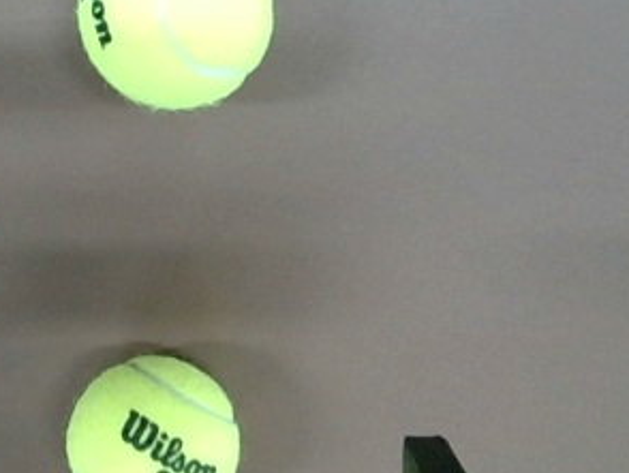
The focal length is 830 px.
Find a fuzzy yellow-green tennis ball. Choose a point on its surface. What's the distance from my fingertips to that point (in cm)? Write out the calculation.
Where the fingertips would meet: at (160, 454), depth: about 16.4 cm
Fuzzy yellow-green tennis ball: at (174, 5), depth: about 26.7 cm
Forward = object depth - fingertip depth = 26.7 - 16.4 = 10.3 cm
Right of the fingertips: about -0.2 cm
Down from the fingertips: about -10.7 cm
Straight-line distance = sqrt(forward^2 + right^2 + down^2) = sqrt(10.3^2 + (-0.2)^2 + (-10.7)^2) = 14.9 cm
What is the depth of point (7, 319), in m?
0.360
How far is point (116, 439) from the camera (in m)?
0.314
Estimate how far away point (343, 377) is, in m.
0.357
